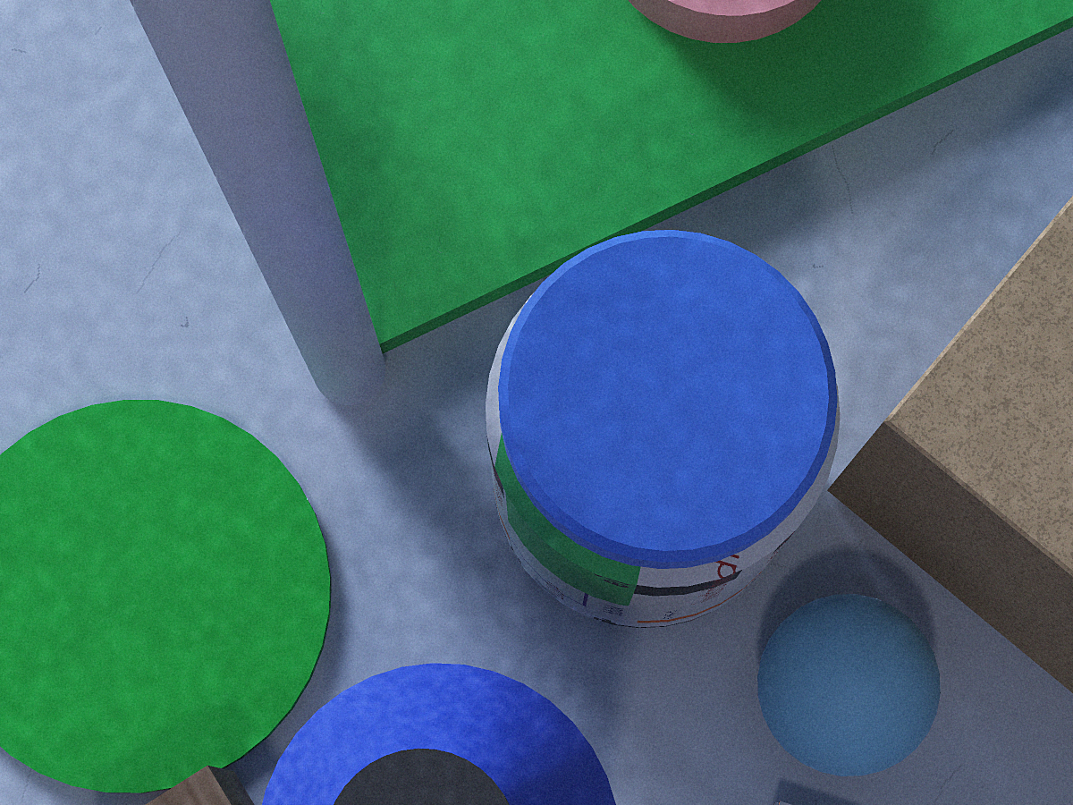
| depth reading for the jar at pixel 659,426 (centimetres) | 43.9 |
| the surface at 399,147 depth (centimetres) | 55.7 |
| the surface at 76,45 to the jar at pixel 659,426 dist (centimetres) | 22.1 |
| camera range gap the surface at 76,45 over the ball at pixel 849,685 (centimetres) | 7.5 |
